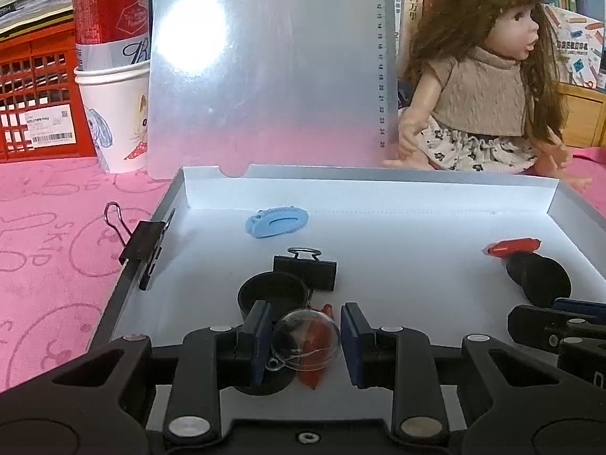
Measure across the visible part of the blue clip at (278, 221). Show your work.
Physical span ≈ 4.1 cm
Edges: (245, 228), (308, 215)
Span in the image = sqrt((308 - 245)^2 + (228 - 215)^2) = 64 px
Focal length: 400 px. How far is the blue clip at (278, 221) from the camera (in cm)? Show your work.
Depth = focal length * physical span / span in the image = 400 * 4.1 / 64 = 25.6 cm
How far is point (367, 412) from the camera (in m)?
0.15
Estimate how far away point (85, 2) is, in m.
0.24
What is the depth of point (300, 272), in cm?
20.2
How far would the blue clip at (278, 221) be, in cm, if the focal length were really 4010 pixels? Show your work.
Depth = focal length * physical span / span in the image = 4010 * 4.1 / 64 = 256.9 cm
